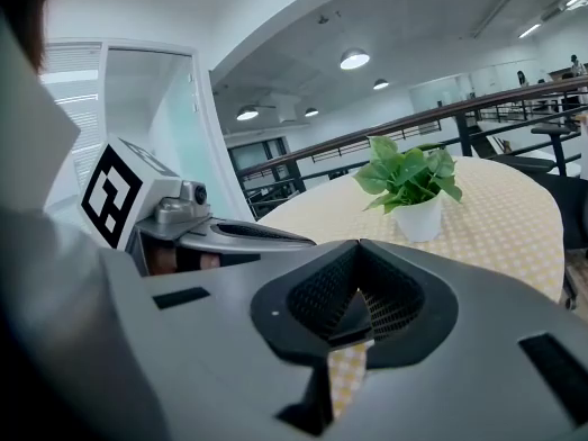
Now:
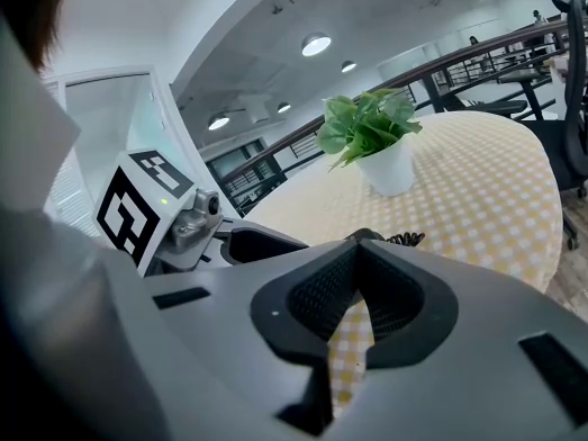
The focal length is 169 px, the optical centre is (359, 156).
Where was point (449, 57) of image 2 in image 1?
[484, 99]
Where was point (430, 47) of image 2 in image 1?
[463, 78]
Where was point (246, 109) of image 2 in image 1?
[276, 107]
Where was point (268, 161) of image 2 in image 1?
[288, 164]
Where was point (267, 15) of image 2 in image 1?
[313, 23]
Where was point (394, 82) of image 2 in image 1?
[426, 115]
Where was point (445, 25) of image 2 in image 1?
[482, 58]
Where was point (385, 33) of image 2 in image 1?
[421, 58]
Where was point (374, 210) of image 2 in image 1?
hidden
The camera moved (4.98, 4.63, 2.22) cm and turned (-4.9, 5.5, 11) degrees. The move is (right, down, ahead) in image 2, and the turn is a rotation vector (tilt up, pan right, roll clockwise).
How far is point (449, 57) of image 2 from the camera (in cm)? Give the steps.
Match in image 1: (484, 99)
Lens distortion: too large to triangulate
Estimated depth ≈ 88.9 cm
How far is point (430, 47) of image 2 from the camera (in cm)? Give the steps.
Match in image 1: (463, 78)
Lens distortion: too large to triangulate
Estimated depth ≈ 477.6 cm
